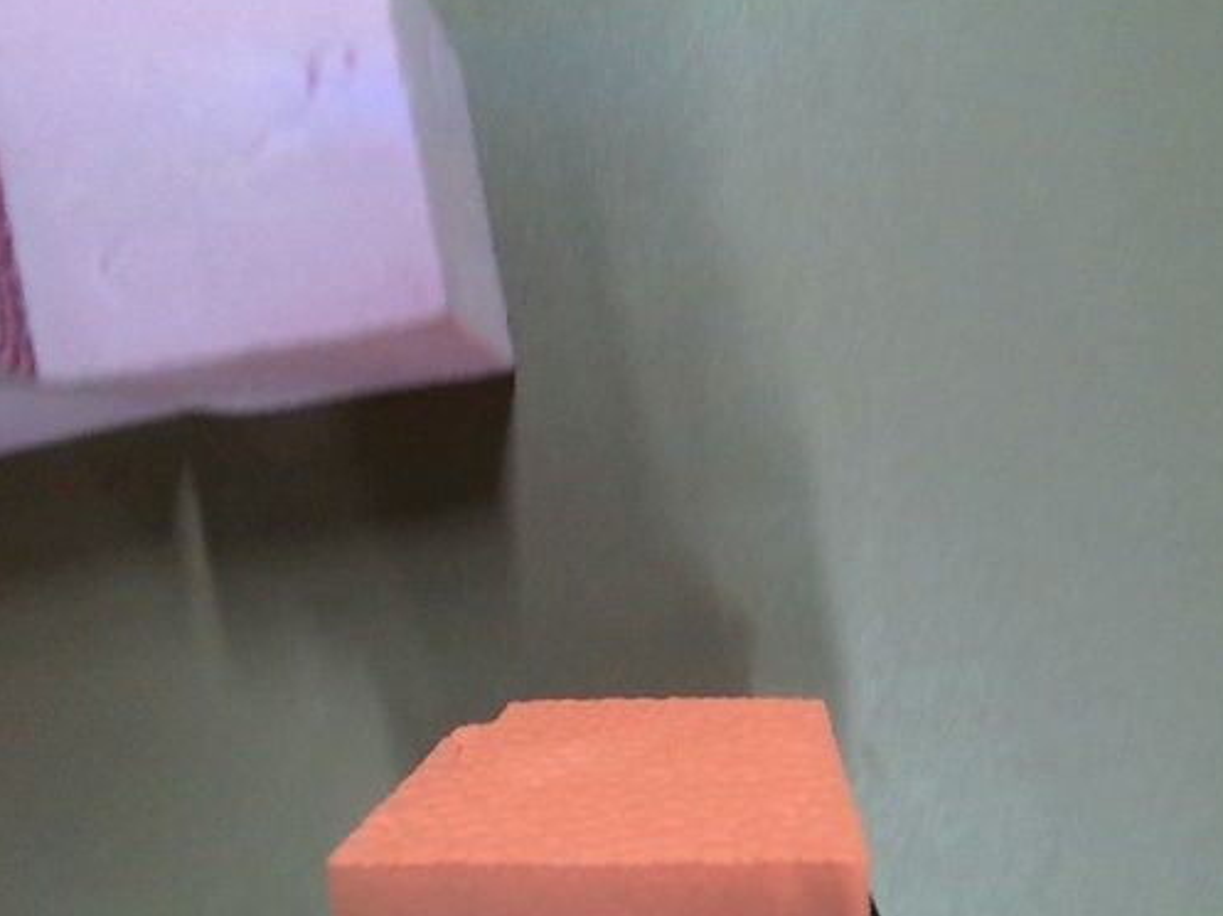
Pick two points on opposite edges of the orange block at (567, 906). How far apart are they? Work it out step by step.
True size ≈ 5.6 cm
Edge pixels: (333, 906), (867, 906)
Apparent size = 867 - 333 = 534 px
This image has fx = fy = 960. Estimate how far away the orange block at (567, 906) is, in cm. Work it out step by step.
Depth = focal length × true size / apparent size = 960 × 5.6 / 534 = 10.1 cm
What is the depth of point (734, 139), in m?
0.195
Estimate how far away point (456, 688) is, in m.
0.196
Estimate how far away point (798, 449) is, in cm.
19.7
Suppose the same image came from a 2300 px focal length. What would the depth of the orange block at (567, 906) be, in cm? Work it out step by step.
Depth = focal length × true size / apparent size = 2300 × 5.6 / 534 = 24.1 cm
